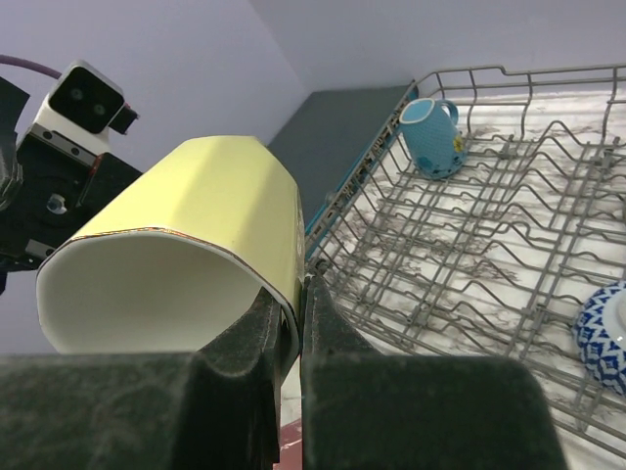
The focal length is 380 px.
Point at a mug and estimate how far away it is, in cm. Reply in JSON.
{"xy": [433, 139], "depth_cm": 54.6}
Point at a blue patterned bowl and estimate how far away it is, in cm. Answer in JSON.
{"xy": [599, 330], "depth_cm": 33.7}
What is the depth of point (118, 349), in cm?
13.8
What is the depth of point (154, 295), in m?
0.145
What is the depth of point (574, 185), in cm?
48.7
